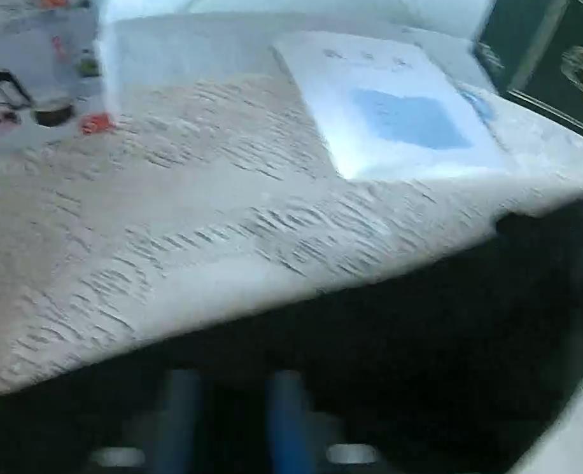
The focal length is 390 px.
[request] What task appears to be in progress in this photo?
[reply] The task cannot be determined from this blurry view.
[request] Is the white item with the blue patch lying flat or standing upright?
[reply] It is lying flat on the patterned surface.
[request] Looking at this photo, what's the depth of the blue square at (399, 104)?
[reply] It's 0.320 m away.
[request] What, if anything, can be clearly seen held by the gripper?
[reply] Nothing clearly visible
